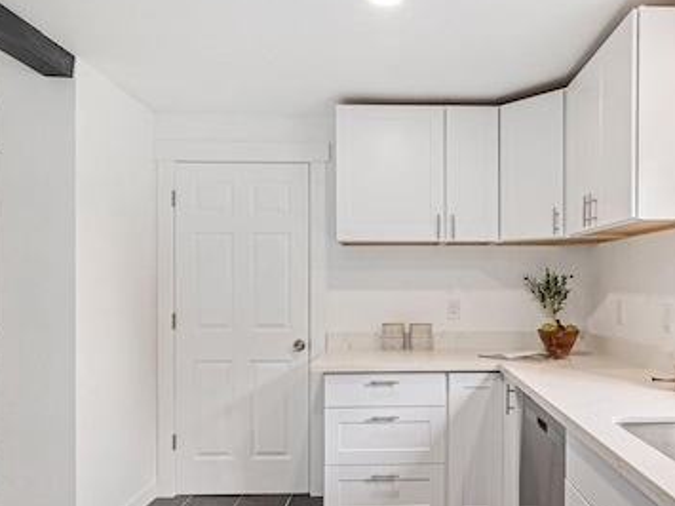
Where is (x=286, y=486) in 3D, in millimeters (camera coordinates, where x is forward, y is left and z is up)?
(3668, 298, -1420)

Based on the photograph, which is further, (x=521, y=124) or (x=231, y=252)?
(x=231, y=252)

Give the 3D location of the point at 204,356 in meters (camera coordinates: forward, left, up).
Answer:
(3.79, 0.79, -0.64)

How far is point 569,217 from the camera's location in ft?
9.35

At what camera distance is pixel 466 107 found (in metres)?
3.29

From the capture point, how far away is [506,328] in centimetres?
356

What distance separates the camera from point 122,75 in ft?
10.6

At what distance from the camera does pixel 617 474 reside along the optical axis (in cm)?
135

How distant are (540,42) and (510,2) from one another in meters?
0.41

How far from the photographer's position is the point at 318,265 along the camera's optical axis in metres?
3.73

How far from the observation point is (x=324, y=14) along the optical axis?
2.41 m

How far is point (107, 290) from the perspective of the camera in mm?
3235

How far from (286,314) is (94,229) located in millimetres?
1168

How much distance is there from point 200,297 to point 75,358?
100 centimetres

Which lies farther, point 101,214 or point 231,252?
point 231,252

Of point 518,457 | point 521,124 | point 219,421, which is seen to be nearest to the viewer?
point 518,457

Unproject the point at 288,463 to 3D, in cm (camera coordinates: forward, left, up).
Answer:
(367, 29, -128)

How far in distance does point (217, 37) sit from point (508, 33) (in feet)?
3.98

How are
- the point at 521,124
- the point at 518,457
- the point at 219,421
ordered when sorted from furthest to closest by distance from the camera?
the point at 219,421 → the point at 521,124 → the point at 518,457

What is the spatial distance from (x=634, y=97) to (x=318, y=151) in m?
2.05

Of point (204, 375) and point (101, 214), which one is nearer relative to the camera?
point (101, 214)

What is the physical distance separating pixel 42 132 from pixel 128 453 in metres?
1.70

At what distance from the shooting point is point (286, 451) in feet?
12.1
